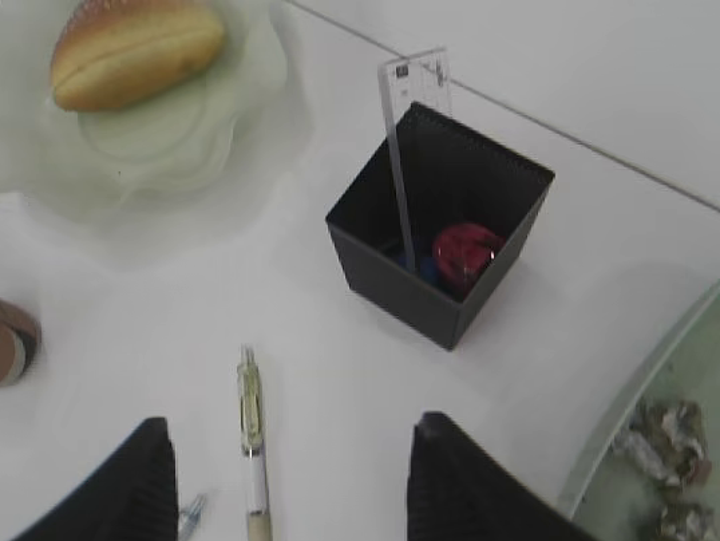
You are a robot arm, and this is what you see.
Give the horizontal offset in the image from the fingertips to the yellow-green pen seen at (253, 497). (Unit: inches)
0.6 inches to the left
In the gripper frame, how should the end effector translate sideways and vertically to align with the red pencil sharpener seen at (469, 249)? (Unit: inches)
4.1 inches to the right and 2.2 inches down
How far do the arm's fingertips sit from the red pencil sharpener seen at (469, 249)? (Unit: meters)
roughly 0.269 meters
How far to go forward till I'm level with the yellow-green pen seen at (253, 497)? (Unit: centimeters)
roughly 18.8 centimeters
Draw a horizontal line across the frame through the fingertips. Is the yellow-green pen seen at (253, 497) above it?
no
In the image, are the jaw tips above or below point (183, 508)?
above
